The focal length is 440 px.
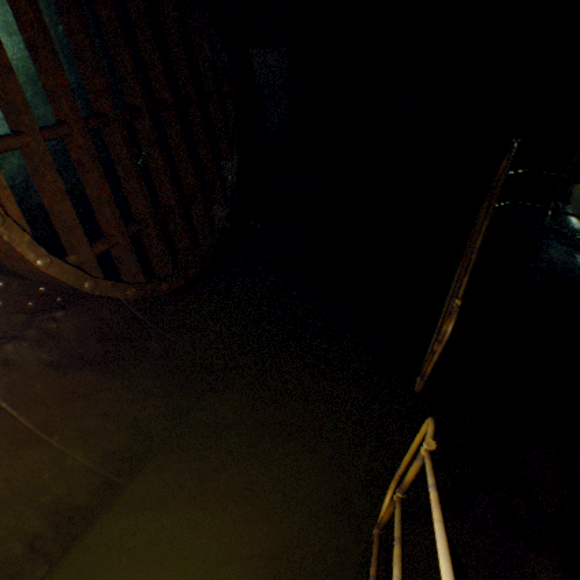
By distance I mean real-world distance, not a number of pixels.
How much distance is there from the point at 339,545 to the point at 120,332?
2481 mm

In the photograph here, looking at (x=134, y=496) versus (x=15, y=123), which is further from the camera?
(x=134, y=496)

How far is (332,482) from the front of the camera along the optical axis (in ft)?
11.3

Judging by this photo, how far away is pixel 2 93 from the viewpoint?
7.96 feet

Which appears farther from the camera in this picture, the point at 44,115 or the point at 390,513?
the point at 44,115

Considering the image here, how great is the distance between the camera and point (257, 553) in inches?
117

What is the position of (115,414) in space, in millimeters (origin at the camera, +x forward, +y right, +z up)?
(3482, -1306, -943)

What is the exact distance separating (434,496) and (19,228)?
7.86 ft

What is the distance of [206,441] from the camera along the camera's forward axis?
11.7 ft

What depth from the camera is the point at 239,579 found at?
9.33 feet

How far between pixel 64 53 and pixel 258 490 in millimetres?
4623

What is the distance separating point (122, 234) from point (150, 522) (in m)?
1.94

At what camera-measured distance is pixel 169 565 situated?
2857mm

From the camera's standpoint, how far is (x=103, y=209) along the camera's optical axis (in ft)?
9.79

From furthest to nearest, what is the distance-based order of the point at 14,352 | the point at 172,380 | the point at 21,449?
the point at 172,380, the point at 14,352, the point at 21,449

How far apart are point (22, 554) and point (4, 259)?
5.54ft

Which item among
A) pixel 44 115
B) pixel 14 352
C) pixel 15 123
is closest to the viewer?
pixel 15 123

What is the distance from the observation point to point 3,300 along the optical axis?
3.15m

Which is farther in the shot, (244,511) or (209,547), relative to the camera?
(244,511)

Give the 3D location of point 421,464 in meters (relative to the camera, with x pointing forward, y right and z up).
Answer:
(2.46, 0.76, -1.00)

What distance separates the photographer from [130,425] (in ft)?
11.3

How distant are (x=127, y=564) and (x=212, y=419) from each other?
1.15 m

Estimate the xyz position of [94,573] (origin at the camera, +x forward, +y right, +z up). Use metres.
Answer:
(2.78, -1.15, -1.70)
